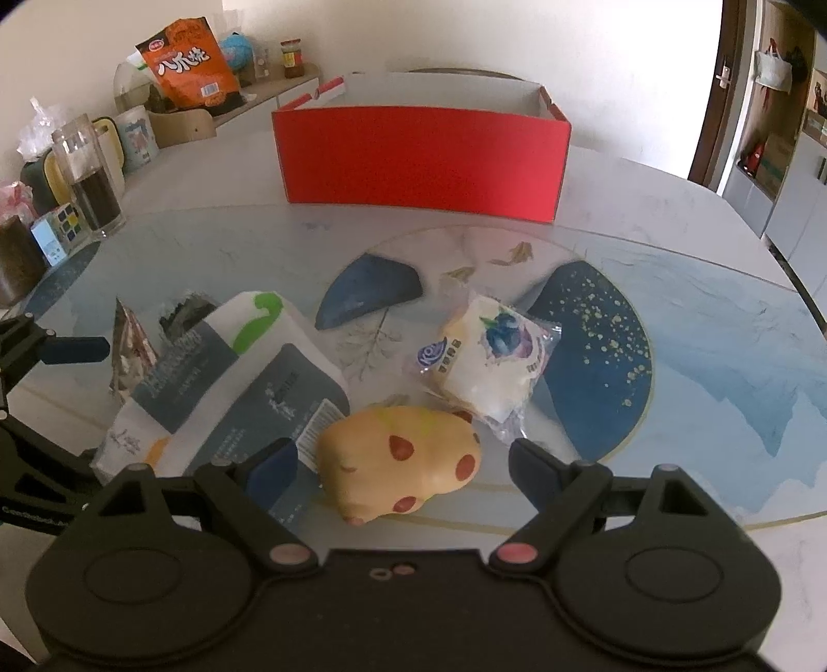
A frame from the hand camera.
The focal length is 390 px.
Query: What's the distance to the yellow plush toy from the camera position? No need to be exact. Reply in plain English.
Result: About 15 cm from the camera.
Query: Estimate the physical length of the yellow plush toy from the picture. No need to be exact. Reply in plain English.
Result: My estimate is 7 cm.
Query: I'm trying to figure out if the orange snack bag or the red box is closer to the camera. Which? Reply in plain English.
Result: The red box sits closer.
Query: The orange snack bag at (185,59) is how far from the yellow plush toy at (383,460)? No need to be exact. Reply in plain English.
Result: Straight line: 85 cm.
